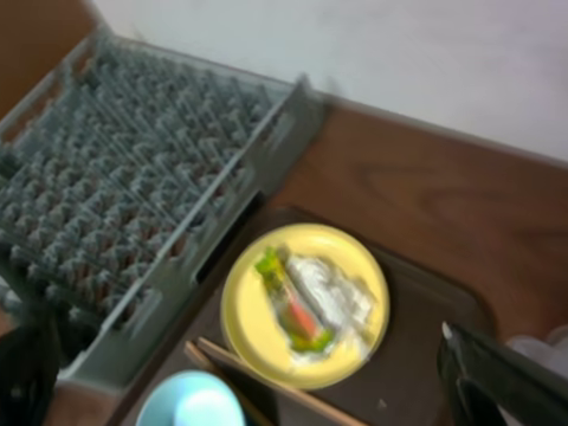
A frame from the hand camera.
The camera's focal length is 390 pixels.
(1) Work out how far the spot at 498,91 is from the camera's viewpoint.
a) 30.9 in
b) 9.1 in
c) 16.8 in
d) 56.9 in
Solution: c)
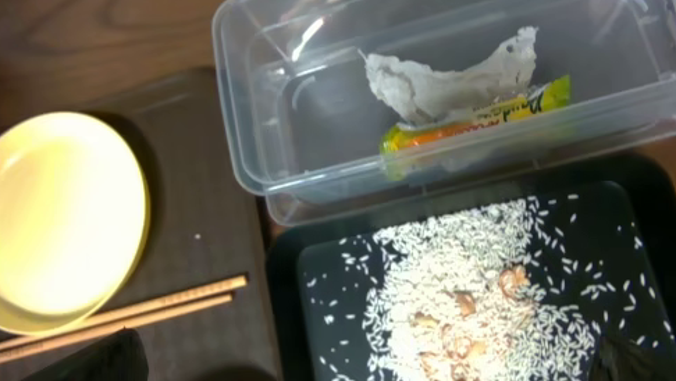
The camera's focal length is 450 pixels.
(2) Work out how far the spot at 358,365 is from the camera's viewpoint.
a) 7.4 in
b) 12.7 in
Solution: b)
